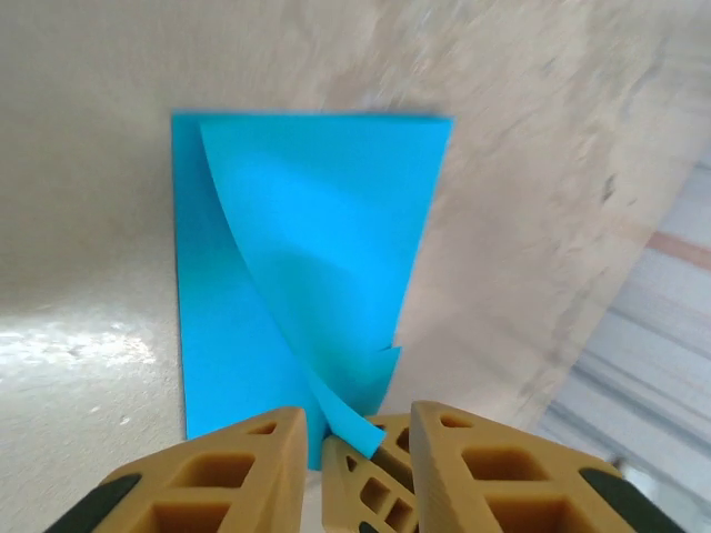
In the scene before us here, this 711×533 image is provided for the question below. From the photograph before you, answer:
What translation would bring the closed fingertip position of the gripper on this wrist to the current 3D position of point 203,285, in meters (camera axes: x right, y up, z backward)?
(-0.039, 0.028, -0.020)

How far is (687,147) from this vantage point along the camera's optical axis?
1.570ft

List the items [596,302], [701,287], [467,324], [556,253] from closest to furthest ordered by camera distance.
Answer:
[467,324] → [556,253] → [596,302] → [701,287]

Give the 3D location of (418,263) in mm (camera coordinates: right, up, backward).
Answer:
(29, 0, -185)

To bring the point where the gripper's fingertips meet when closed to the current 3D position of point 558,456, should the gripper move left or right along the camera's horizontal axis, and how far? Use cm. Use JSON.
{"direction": "right", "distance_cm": 3.1}

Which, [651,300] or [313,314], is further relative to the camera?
[651,300]

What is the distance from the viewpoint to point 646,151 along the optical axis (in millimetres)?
363

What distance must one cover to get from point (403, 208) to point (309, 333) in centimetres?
5.6

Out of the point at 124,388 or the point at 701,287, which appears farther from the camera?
the point at 701,287

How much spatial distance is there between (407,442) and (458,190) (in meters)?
0.112

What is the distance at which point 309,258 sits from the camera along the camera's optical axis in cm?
13.5

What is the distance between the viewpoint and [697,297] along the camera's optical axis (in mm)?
579

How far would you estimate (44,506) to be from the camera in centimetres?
11.1

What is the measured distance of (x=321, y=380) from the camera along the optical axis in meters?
0.166

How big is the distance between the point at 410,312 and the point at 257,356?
8.4cm

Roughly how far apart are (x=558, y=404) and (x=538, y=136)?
0.579 meters

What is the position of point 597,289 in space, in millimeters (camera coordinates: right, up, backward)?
(276, -29, -482)

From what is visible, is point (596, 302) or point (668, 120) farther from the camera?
point (596, 302)

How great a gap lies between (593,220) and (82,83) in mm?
365

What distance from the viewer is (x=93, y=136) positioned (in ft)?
0.265

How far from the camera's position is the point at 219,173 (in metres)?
0.101

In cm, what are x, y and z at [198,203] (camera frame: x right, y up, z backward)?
(-3.6, 1.4, -10.2)

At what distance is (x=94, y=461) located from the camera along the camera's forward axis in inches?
4.52

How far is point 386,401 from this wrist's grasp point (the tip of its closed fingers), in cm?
13.9

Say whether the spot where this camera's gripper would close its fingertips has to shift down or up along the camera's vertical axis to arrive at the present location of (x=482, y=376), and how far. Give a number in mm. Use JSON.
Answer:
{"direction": "down", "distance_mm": 52}

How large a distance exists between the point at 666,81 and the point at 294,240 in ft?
1.098

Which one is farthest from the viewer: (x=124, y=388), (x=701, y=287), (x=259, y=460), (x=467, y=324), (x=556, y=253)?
(x=701, y=287)
